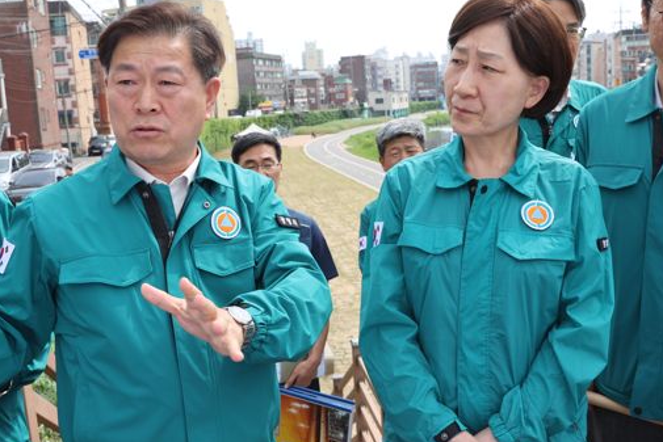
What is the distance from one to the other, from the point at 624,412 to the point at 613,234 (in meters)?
0.61

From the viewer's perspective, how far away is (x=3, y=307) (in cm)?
160

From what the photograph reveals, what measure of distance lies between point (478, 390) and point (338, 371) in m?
6.59

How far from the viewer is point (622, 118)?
7.49 ft

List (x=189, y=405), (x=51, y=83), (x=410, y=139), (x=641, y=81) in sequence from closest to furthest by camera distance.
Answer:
(x=189, y=405)
(x=641, y=81)
(x=410, y=139)
(x=51, y=83)

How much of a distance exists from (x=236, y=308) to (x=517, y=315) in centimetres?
77

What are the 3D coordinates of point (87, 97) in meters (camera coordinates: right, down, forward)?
(-21.28, -10.75, 55.98)

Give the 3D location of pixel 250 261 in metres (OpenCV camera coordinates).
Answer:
(-0.22, 0.11, 1.77)

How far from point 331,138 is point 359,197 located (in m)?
48.9

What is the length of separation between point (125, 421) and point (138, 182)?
602 mm

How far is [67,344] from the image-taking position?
1.62 meters

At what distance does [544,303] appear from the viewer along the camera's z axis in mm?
1806

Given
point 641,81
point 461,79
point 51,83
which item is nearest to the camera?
point 461,79

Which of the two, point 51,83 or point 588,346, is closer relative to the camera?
point 588,346

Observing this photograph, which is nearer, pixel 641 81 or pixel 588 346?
pixel 588 346

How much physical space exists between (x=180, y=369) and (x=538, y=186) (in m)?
1.11

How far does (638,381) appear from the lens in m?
2.15

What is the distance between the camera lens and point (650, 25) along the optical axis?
2.19 m

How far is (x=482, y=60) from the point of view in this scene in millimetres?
1899

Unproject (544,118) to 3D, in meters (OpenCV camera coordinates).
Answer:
(0.93, -0.45, 2.88)

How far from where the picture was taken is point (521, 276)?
1.78 m

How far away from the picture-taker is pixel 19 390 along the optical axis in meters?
2.14

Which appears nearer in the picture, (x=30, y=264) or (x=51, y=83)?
(x=30, y=264)
